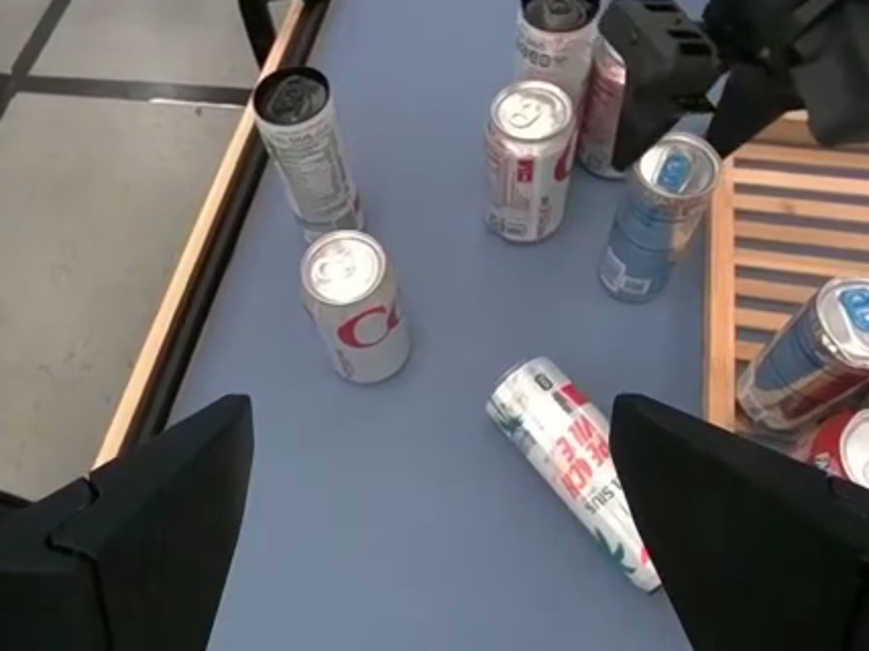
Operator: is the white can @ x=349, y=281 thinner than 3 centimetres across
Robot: No.
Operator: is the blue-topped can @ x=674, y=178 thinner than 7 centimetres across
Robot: Yes.
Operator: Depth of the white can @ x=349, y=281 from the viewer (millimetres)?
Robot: Maybe 417 millimetres.
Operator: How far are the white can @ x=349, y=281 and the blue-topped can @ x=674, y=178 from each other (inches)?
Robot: It comes to 8.4 inches.
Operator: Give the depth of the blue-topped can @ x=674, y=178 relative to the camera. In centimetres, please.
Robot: Around 41.0 centimetres.
